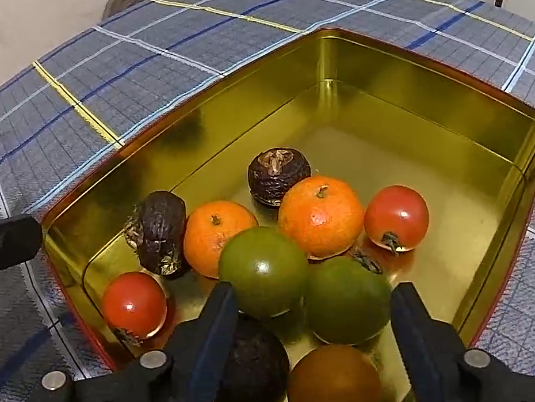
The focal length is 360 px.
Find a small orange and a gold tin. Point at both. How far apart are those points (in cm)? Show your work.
Small orange: at (214, 223), depth ≈ 15.4 cm
Gold tin: at (377, 114), depth ≈ 24.6 cm
Gap in the image plane ≈ 11.5 cm
Depth gap = 24.6 - 15.4 = 9.2 cm
Distance = √(gap in the image plane² + depth gap²) = √(11.5² + 9.2²) = 14.7 cm
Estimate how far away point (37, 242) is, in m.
0.109
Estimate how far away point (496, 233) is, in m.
0.182
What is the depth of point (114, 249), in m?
0.177
